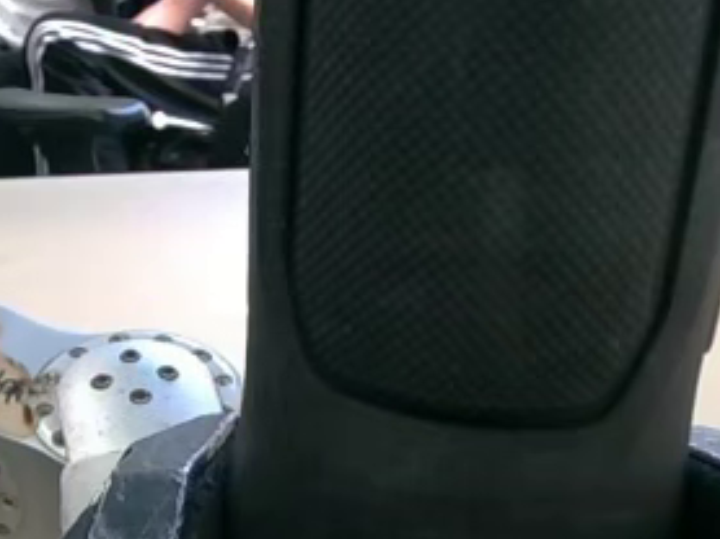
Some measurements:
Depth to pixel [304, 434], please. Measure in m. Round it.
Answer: It's roughly 0.07 meters from the lens.
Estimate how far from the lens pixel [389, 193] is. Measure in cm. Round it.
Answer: Roughly 6 centimeters.
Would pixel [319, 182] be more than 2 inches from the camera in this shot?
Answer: yes
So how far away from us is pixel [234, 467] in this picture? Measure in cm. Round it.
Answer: 8 centimeters from the camera.
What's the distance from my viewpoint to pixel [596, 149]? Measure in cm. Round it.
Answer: Estimated at 6 centimeters.
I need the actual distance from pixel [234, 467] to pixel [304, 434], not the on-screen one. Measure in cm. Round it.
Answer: About 1 centimeter apart.
